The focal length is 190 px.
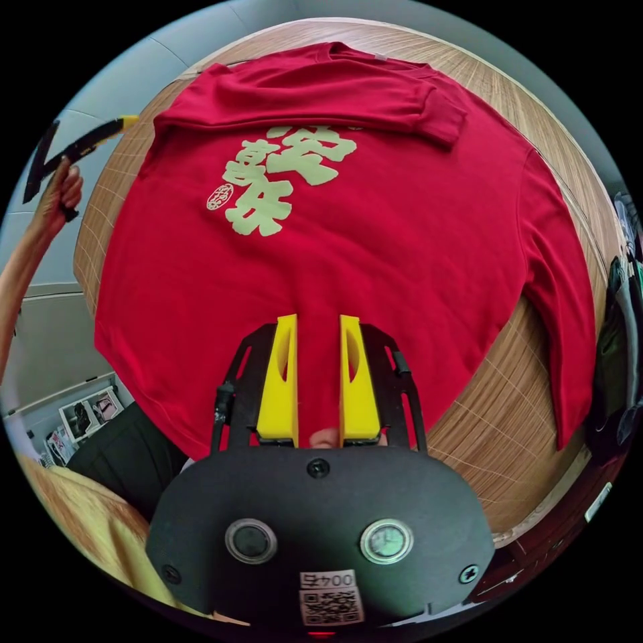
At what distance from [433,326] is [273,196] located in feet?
0.61

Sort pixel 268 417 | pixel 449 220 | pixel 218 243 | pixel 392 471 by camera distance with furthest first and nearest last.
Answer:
pixel 218 243 → pixel 449 220 → pixel 268 417 → pixel 392 471

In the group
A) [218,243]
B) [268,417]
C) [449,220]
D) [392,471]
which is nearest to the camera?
[392,471]

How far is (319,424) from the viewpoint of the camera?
0.17 m

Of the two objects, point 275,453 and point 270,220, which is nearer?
point 275,453

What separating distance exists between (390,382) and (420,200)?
159mm

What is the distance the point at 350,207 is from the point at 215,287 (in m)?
0.15

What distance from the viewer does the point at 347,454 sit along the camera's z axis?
47 mm

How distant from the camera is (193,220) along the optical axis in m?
0.17

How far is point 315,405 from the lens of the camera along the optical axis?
168 mm

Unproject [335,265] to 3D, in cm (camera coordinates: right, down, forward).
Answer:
(1.3, -4.9, 15.0)

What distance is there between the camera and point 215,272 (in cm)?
16.6

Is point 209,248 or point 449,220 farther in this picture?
point 209,248

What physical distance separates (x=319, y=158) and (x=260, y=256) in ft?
0.37

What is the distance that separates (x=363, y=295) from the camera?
0.15 meters

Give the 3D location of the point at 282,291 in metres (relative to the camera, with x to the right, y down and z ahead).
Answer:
(-0.032, -0.029, 0.158)

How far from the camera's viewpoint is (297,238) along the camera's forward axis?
0.15 meters

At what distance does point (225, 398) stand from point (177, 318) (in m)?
0.17

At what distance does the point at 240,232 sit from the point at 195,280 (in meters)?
0.07

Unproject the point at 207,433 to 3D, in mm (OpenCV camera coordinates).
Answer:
(-142, 138, 190)

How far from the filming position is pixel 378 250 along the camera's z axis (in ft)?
0.47

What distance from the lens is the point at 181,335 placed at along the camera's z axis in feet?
0.59

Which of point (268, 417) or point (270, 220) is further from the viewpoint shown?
point (270, 220)
